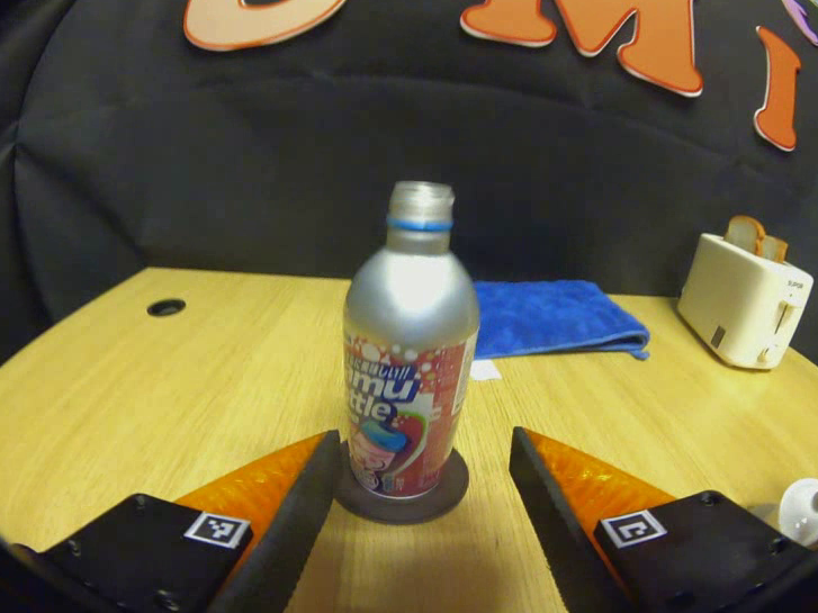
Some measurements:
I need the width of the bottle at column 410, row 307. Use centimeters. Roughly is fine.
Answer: The real width of the bottle at column 410, row 307 is roughly 5 centimetres.
